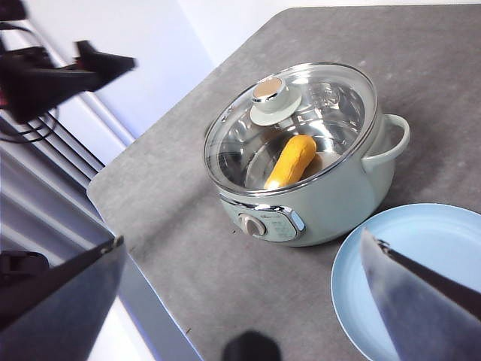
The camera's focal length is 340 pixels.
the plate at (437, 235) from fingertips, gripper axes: Right 9 inches, down 5 inches, forward 9 inches
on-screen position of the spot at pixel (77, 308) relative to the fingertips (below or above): Below
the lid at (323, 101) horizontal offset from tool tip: Right 4 inches
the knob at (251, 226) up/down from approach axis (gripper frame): Down 5 inches
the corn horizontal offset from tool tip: Right 3 inches
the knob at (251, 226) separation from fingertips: 11 inches
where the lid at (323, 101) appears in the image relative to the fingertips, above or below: Above
